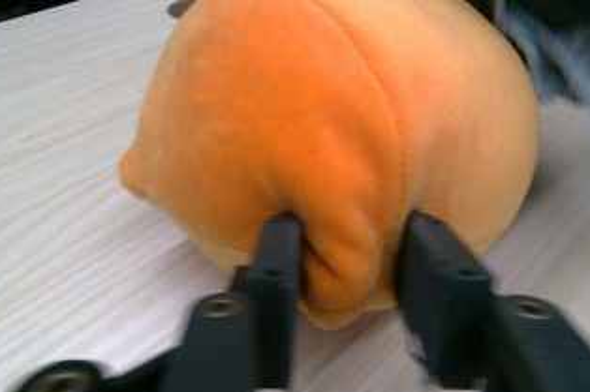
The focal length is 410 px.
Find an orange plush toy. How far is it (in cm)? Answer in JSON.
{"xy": [339, 111], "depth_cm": 8.4}
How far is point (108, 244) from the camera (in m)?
0.181
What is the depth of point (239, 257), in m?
0.111
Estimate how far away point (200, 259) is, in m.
0.176
